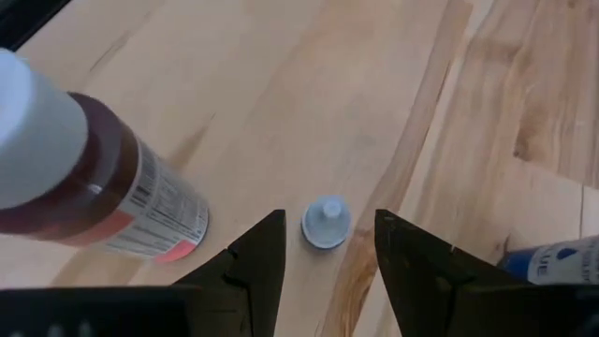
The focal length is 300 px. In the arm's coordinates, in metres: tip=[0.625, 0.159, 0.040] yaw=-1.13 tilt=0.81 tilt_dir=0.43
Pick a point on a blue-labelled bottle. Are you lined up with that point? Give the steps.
Blue-labelled bottle: pixel (562, 262)
Spot straight below the gripper: (330, 230)
Offset right in the picture ≈ 0.077 m
Offset up in the picture ≈ -0.015 m
Picture right, in the arm's axes = (cos(yaw), sin(yaw)) = (cos(-1.13), sin(-1.13)) = (0.427, -0.904)
Picture up, in the arm's axes = (-sin(yaw), cos(yaw)) = (0.904, 0.427)
Move = offset right × picture right + offset up × picture up = 0.077 × (0.427, -0.904) + (-0.015) × (0.904, 0.427) = (0.019, -0.076) m
New position = tip + move = (0.625, 0.159) + (0.019, -0.076) = (0.644, 0.083) m
Length of the move = √(0.019² + (-0.076)²) = 0.078 m
Lined up (within 0.02 m)? 0.078 ≥ 0.02, so no
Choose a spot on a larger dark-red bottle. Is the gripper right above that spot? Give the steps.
Larger dark-red bottle: pixel (103, 193)
Spot straight below the gripper: (330, 230)
Offset right in the picture ≈ -0.055 m
Offset up in the picture ≈ -0.008 m (measured parallel to the ground, though from here the point appears above the landing spot)
Picture right, in the arm's axes = (cos(yaw), sin(yaw)) = (cos(-1.13), sin(-1.13)) = (0.427, -0.904)
Picture up, in the arm's axes = (-sin(yaw), cos(yaw)) = (0.904, 0.427)
Move = offset right × picture right + offset up × picture up = -0.055 × (0.427, -0.904) + (-0.008) × (0.904, 0.427) = (-0.031, 0.046) m
New position = tip + move = (0.625, 0.159) + (-0.031, 0.046) = (0.594, 0.205) m
Length of the move = √((-0.031)² + 0.046²) = 0.055 m
Lined up (within 0.02 m)? 0.055 ≥ 0.02, so no
